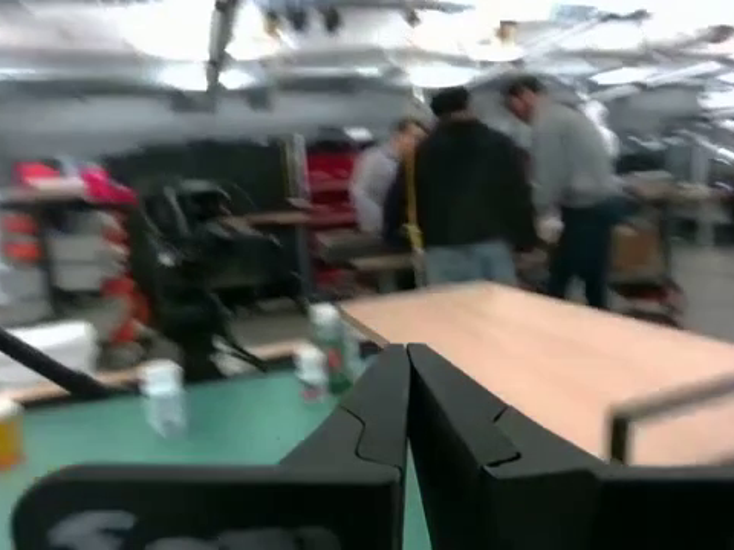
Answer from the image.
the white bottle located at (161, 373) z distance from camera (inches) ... 23.1
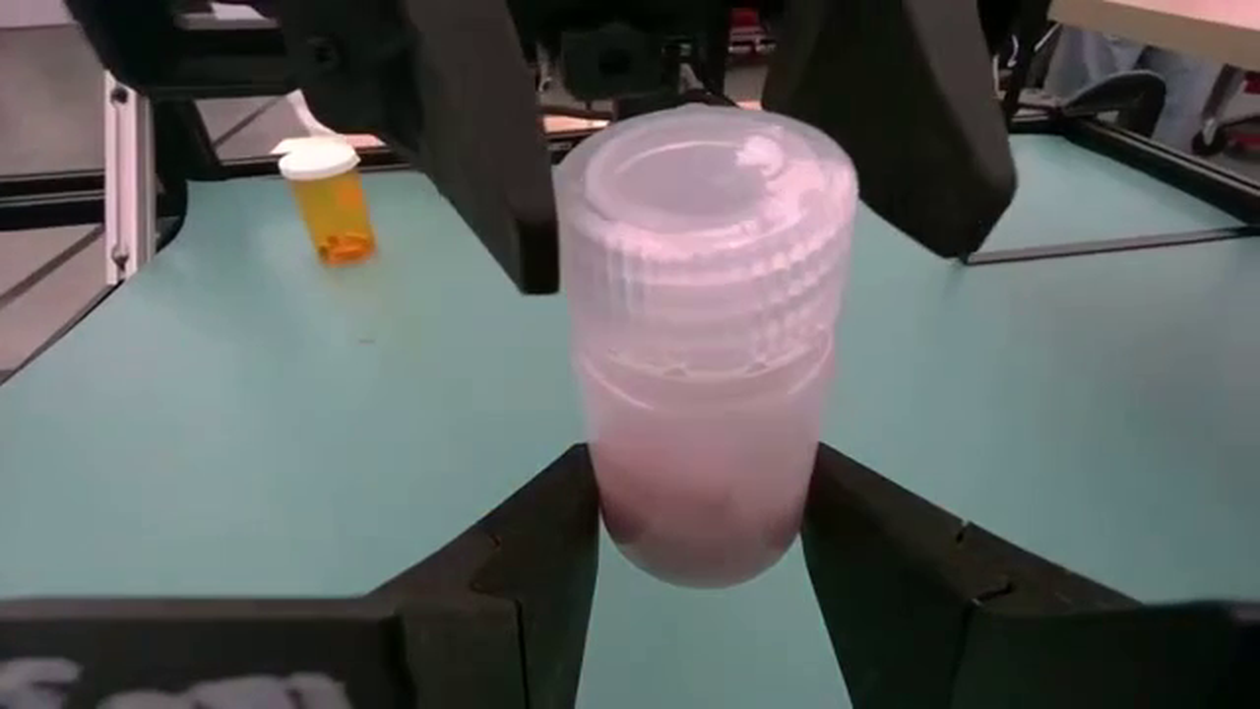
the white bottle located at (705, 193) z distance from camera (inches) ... 2.7
